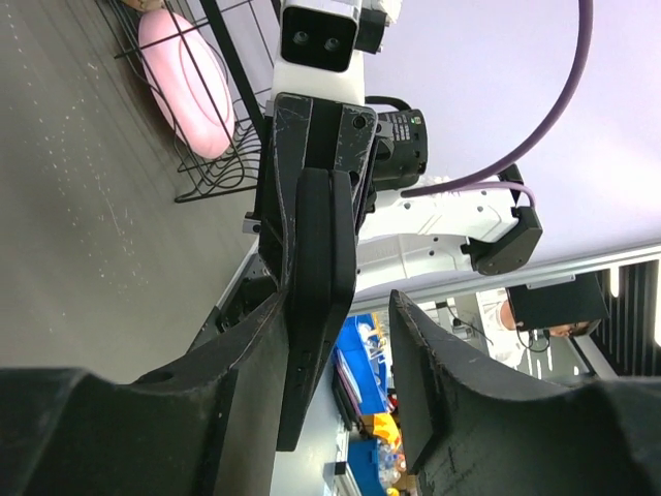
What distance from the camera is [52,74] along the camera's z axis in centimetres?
36.3

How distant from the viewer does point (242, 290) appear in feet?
2.015

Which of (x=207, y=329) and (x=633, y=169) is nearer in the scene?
(x=207, y=329)

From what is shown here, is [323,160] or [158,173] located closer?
[323,160]

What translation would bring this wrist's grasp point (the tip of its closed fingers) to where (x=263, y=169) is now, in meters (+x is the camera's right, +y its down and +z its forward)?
(-0.047, -0.070, 0.112)

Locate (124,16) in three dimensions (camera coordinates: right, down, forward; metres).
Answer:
(-0.257, -0.282, 0.484)

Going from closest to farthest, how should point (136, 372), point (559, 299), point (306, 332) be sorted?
point (306, 332)
point (136, 372)
point (559, 299)

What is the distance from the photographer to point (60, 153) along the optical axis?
35.3 centimetres

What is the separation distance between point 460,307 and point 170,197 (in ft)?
2.905

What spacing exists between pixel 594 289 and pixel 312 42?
108.4cm

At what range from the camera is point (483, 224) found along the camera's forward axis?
44.7cm

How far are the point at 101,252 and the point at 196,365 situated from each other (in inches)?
13.85

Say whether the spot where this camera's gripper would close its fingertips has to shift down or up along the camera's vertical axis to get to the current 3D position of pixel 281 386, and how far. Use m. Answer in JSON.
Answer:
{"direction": "down", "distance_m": 0.025}

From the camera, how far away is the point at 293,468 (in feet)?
2.208

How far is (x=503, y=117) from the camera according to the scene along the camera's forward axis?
0.760 m

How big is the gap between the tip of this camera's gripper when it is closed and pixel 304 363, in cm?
2.7

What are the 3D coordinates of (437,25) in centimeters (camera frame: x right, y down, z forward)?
(17.5, -38.5, 68.9)

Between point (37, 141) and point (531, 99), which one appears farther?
point (531, 99)

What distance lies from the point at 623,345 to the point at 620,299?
18.48 inches

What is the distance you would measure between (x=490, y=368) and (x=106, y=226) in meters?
0.402

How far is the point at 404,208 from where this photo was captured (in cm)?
41.4

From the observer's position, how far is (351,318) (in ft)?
3.355

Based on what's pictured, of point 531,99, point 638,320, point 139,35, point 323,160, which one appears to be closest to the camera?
point 323,160

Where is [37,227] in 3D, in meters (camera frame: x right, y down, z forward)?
(-0.236, -0.016, 0.316)

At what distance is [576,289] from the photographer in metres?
1.050

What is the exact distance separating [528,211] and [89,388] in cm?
47.7

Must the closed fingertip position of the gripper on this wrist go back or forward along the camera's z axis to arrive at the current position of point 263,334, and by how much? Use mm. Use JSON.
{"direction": "back", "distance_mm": 48}
